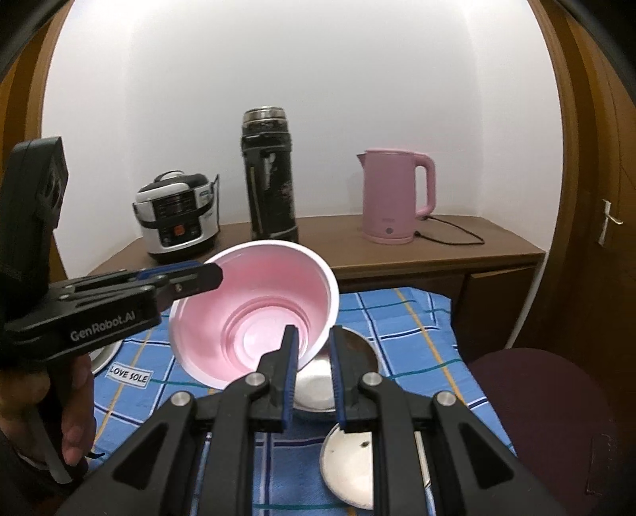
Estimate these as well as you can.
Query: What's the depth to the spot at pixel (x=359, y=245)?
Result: 569mm.
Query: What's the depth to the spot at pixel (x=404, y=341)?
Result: 341mm.
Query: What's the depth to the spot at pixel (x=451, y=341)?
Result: 373mm.
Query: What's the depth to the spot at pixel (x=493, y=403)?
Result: 324mm.
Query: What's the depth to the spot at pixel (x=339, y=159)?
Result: 745mm.
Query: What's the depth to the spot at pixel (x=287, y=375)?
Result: 83mm.
